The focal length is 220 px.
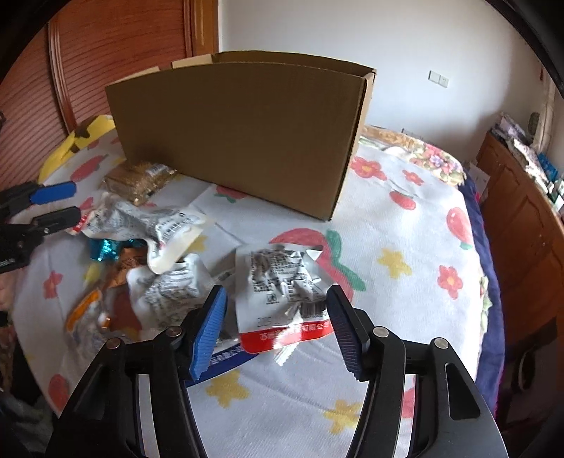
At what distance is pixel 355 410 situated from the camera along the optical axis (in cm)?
9.0

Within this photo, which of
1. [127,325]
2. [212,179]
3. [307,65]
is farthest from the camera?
[307,65]

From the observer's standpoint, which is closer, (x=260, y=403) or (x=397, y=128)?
(x=260, y=403)

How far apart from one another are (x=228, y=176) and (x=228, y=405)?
184 mm

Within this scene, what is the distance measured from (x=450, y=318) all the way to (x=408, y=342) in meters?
0.108

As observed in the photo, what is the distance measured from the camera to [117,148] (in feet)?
0.930

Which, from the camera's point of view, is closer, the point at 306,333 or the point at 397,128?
the point at 306,333

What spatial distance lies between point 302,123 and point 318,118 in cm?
1.2

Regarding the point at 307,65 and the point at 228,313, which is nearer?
the point at 228,313

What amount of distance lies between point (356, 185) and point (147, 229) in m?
0.207

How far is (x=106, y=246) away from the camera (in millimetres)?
135

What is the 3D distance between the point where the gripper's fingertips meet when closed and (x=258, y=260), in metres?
0.023

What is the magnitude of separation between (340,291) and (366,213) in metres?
0.116

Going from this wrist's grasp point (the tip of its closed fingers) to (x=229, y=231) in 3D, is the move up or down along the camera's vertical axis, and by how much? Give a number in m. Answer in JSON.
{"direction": "up", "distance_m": 0.038}

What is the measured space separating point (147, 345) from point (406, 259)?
191 mm

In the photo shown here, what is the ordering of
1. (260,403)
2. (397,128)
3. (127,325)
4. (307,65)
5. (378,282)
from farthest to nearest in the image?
(397,128) → (307,65) → (378,282) → (127,325) → (260,403)

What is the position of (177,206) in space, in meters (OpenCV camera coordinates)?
(-0.091, -0.024, 0.184)

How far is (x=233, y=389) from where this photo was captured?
99mm

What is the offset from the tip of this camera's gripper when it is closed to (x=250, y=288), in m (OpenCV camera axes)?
(-0.015, -0.006, -0.013)

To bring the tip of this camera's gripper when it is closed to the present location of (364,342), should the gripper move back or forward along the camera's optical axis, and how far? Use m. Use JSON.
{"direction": "back", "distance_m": 0.060}

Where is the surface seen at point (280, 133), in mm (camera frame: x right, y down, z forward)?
(3, -70, 141)

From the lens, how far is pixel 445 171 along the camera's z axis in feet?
2.499

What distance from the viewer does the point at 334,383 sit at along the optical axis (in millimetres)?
103

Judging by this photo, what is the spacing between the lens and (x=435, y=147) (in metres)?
0.841

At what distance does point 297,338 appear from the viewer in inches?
4.13

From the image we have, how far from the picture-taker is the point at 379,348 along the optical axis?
6.7cm

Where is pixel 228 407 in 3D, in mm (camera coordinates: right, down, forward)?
(-27, 98, 92)
